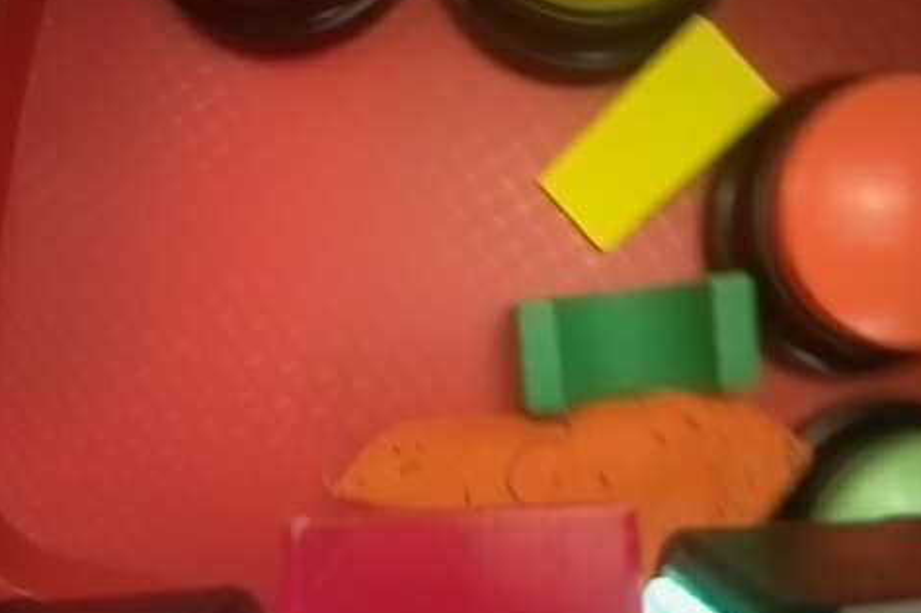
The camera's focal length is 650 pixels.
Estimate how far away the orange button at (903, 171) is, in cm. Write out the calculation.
Real size ≈ 6.9 cm
Edges: (903, 75), (903, 350)
Size in the image = 350 − 75 = 275 px
Distance = focal length × real size / size in the image = 650 × 6.9 / 275 = 16.3 cm
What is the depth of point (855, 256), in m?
0.156
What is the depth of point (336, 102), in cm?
18.7
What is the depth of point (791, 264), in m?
0.159
